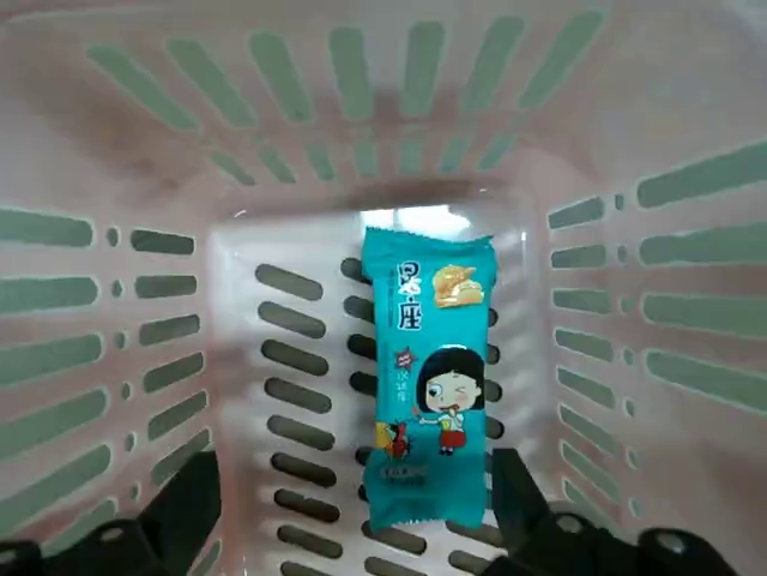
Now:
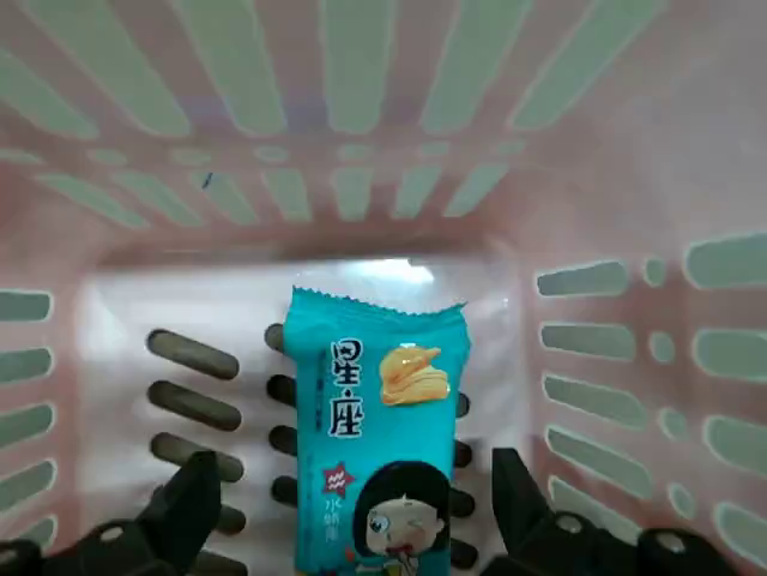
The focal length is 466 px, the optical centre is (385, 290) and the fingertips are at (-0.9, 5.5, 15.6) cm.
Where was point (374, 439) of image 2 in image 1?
[430, 332]
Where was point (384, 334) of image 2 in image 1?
[434, 257]
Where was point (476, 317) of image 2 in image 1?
[502, 247]
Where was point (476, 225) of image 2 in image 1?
[498, 178]
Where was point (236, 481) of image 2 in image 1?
[323, 375]
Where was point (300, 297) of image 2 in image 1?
[372, 234]
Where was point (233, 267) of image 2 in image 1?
[315, 216]
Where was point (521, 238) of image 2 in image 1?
[533, 187]
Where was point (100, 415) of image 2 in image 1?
[226, 326]
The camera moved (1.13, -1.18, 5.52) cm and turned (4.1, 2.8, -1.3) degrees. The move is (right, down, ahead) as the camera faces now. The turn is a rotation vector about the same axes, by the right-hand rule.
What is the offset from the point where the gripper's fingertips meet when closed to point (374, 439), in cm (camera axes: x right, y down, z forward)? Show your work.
Match in image 1: (430, 332)
Lens distortion: small
Without the rotation = (430, 332) rotated by (-4.1, -2.8, 1.3) degrees = (406, 366)
Disparity in y = 366 - 439 = -73 px
Pixels from centre = 366 - 290 = 76 px
Depth = (focal length * move down - pixels from centre * move ahead) / disparity = (466 * (-1.18) - 76 * 5.52) / (-73) = (-549.88 - 419.52) / (-73) = -969.4 / (-73) = 13.3 cm
Right of the camera = (x - centre x) * depth / focal length = (374 - 385) * 13.3 / 466 = -0.3 cm
Down from the camera = (y - centre y) * depth / focal length = (439 - 290) * 13.3 / 466 = 4.3 cm
Offset = (right, down, depth) - fingertips = (-0.3, 4.3, 13.3) - (-0.9, 5.5, 15.6) = (0.6, -1.2, -2.3) cm
Would the fingertips close on that exact spot? maybe
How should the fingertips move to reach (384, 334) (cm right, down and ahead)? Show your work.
Match in image 1: (434, 257)
Lens distortion: small
Without the rotation = (434, 257) rotated by (-4.1, -2.8, 1.3) degrees = (411, 291)
Disparity in y = 291 - 334 = -43 px
Pixels from centre = 291 - 290 = 1 px
Depth = (focal length * move down - pixels from centre * move ahead) / disparity = (466 * (-1.18) - 1 * 5.52) / (-43) = (-549.88 - 5.52) / (-43) = -555.4 / (-43) = 12.9 cm
Right of the camera = (x - centre x) * depth / focal length = (384 - 385) * 12.9 / 466 = 0.0 cm
Down from the camera = (y - centre y) * depth / focal length = (334 - 290) * 12.9 / 466 = 1.2 cm
Offset = (right, down, depth) - fingertips = (0.0, 1.2, 12.9) - (-0.9, 5.5, 15.6) = (0.9, -4.3, -2.7) cm
Would the fingertips close on that exact spot? no
